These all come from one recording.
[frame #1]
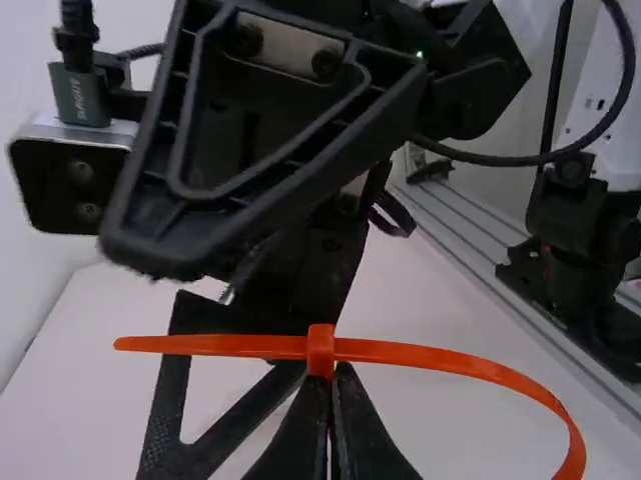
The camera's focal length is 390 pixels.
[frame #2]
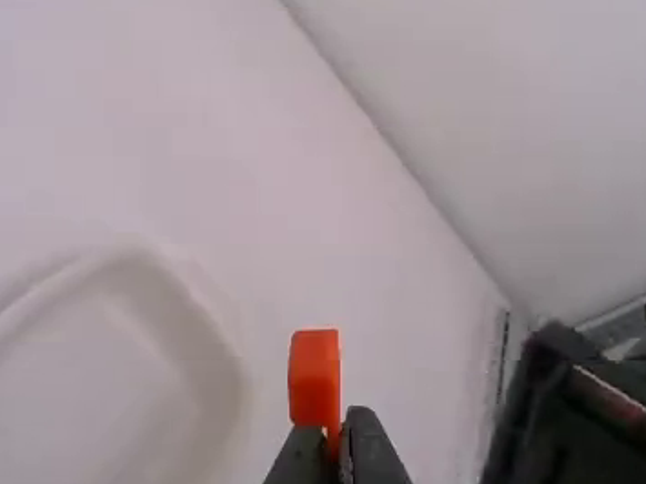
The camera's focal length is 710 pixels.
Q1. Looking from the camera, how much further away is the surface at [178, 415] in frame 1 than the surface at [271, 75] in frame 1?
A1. 22 millimetres

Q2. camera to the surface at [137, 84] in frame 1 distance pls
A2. 710 millimetres

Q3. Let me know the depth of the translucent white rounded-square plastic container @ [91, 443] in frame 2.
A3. 396 millimetres

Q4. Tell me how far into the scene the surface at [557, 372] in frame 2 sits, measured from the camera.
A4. 205 millimetres

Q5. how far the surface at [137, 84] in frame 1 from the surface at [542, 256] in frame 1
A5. 725 millimetres

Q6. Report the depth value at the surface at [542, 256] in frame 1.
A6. 480 millimetres

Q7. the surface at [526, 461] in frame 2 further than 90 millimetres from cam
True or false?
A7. True

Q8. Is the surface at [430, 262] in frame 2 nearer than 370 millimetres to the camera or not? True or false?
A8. False

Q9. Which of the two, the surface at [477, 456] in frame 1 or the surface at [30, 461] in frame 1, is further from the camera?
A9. The surface at [30, 461] in frame 1

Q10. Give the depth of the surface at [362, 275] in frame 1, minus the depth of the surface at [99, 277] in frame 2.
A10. 184 millimetres

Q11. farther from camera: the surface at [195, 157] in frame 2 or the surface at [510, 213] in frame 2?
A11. The surface at [510, 213] in frame 2

